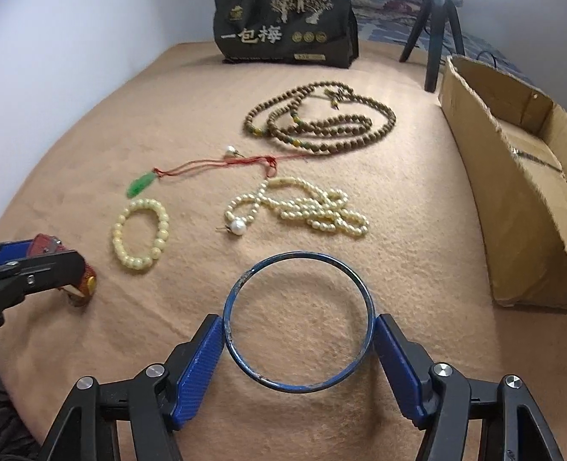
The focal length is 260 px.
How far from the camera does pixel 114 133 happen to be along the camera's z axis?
0.282 metres

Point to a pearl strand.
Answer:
[305, 211]

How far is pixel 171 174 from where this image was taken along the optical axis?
204 millimetres

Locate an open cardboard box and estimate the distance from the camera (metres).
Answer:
[517,205], 0.089 metres

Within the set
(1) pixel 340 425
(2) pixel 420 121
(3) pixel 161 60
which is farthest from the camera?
(3) pixel 161 60

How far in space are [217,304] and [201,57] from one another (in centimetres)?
52.4

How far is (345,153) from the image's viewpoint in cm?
19.0

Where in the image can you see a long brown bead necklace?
(317, 144)

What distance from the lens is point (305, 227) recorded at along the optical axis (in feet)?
0.507

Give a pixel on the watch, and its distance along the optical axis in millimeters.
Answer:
(87, 281), 124 millimeters

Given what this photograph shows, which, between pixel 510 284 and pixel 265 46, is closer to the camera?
pixel 510 284

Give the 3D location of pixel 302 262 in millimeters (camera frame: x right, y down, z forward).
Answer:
(10, 17, 140)

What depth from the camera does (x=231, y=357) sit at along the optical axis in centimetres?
11.5

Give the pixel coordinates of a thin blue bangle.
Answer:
[296, 257]

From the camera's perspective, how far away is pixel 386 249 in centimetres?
13.8

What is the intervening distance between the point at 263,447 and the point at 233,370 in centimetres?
4.1

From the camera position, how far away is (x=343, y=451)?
0.082 meters

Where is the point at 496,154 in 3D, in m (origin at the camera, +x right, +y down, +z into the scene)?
(0.119, -0.046, 0.108)

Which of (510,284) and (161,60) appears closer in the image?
(510,284)

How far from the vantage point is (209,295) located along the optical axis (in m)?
0.136

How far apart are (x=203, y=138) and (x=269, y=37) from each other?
0.786 feet

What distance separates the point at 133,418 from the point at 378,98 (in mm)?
314
